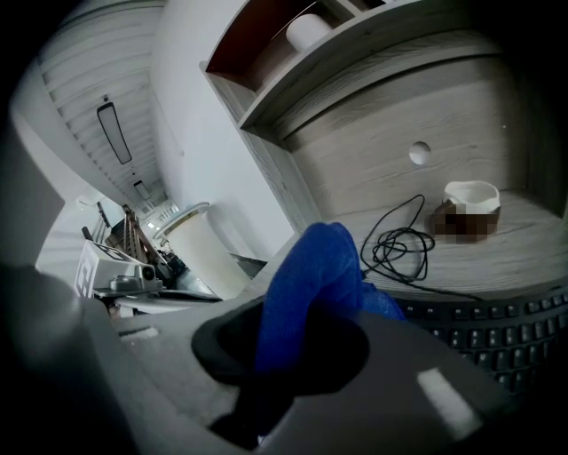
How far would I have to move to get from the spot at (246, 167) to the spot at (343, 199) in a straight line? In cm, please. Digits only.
48.6
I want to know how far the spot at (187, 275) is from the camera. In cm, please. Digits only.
265.7
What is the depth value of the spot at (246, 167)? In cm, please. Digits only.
61.1
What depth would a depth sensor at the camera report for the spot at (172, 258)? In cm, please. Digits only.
281.3
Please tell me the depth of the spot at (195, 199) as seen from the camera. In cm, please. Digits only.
142.5
